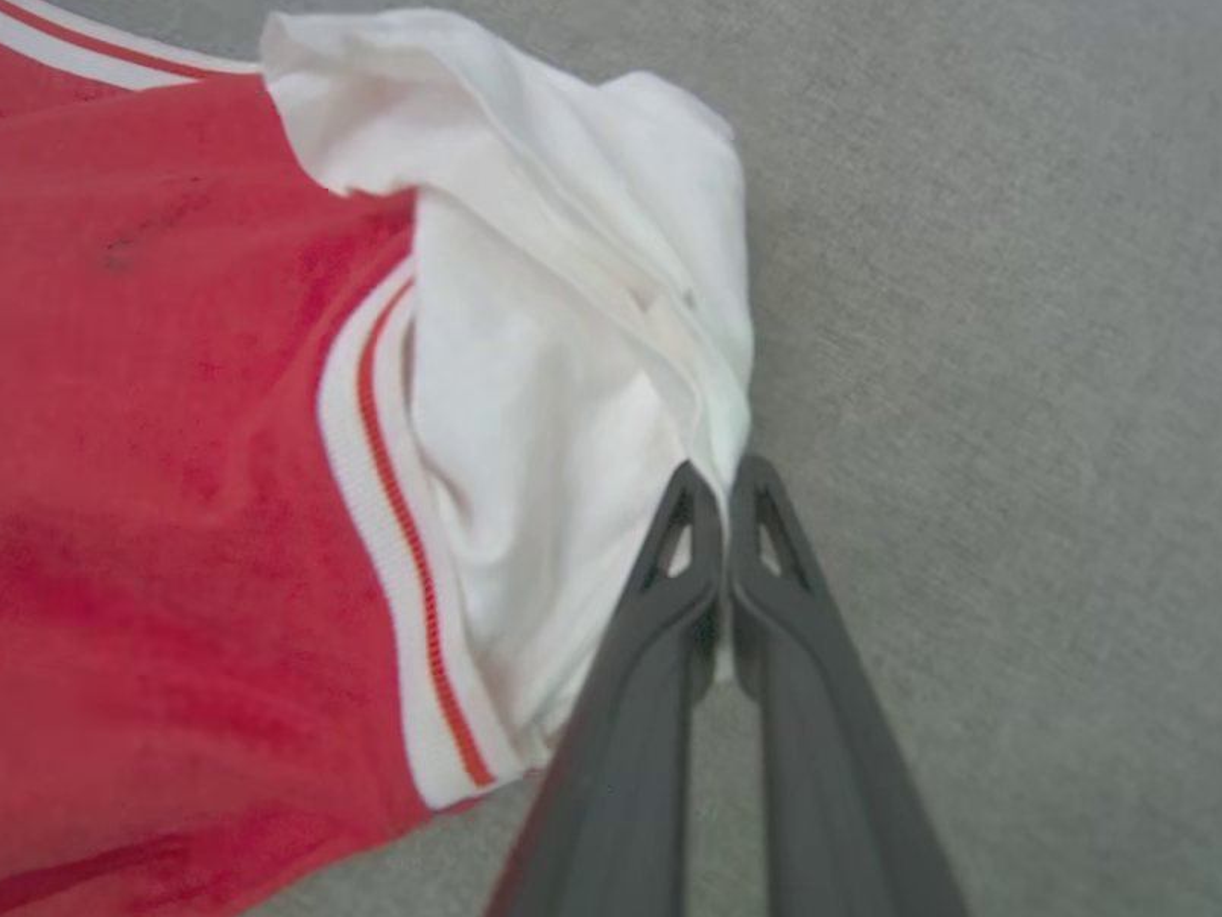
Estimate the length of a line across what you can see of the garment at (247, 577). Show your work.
Actual size ≈ 20.2 cm
Edges: (247, 64), (247, 905)
Apparent size = 905 - 64 = 841 px
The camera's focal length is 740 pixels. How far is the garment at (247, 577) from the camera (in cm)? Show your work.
Depth = focal length · actual size / apparent size = 740 · 20.2 / 841 = 17.8 cm
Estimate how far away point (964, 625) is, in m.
0.175
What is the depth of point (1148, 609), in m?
0.180
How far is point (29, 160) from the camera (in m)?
0.182
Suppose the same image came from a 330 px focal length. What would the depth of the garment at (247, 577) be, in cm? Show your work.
Depth = focal length · actual size / apparent size = 330 · 20.2 / 841 = 7.9 cm
